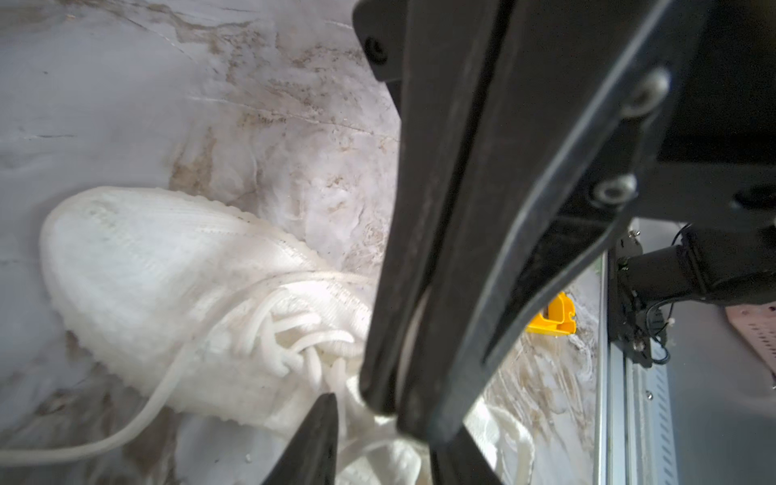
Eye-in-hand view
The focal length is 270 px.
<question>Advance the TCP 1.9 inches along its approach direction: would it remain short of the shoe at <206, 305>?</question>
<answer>No.</answer>
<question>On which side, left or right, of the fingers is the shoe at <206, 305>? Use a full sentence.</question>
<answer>To bring the tool in line with the shoe at <206, 305>, nudge it left.</answer>
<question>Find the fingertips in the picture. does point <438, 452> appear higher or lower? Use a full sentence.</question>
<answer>Point <438, 452> is lower in the picture.</answer>
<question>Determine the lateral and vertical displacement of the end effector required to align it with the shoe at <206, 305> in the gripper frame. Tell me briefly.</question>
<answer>It's 2.7 inches to the left and 0.9 inches up.</answer>
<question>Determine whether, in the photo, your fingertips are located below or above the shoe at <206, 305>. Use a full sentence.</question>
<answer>In the photo, the fingertips are below the shoe at <206, 305>.</answer>
